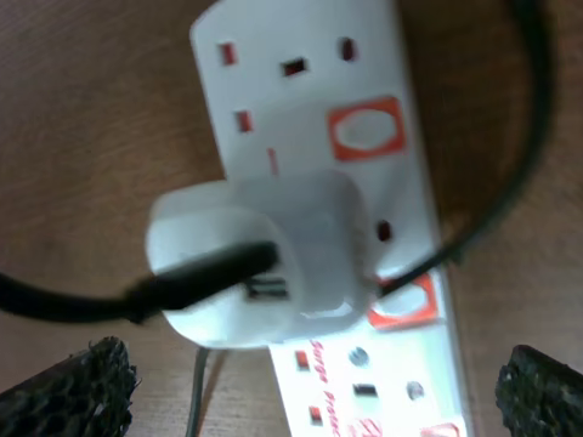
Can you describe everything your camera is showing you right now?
A white power strip with red switch surrounds and pinkish-red lettering lies on a brown wood-look surface. A rounded white plug or adapter sits on it with a thick black cable coming towards the camera, and other dark cables run nearby. Dark, textured gripper fingertips show at the lower left and right edges.

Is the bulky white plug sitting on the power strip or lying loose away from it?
It is sitting on the power strip.

lateral/vertical alignment correction for the socket near (x=349, y=134)
[inches]
0 to the right, then 2 up

Measured only along the gripper's pointing direction, how far away from the fingertips is the socket near (x=349, y=134)? [inches] Just the number.
2

Give me the fingertip distance to the white adapter near (x=318, y=261). [inches] Just the number.
1

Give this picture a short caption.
White plug on a power strip

